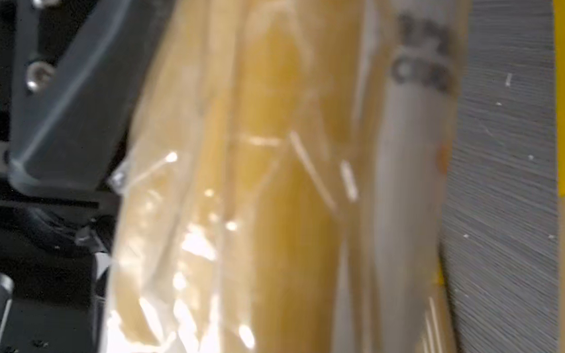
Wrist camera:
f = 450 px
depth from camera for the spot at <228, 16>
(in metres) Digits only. 0.071
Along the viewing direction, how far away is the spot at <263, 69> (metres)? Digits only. 0.068
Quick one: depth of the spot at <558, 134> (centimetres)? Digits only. 29.3
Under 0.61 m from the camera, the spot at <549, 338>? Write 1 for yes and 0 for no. 1
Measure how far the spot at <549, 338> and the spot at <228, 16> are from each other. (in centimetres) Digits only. 30.5
